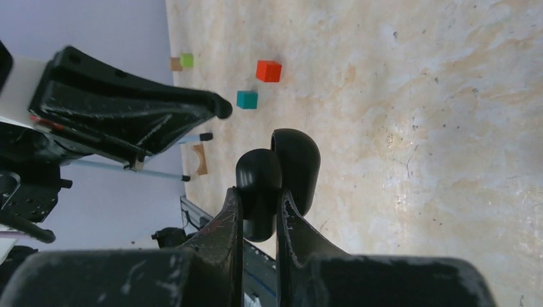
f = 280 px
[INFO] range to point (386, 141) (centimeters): 26.4
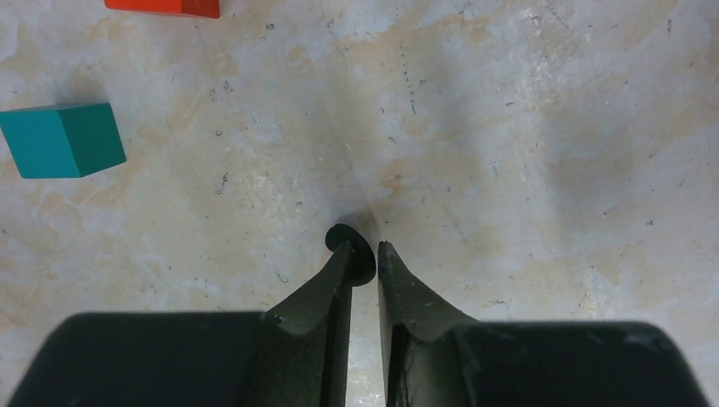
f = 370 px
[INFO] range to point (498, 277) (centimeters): 16.2
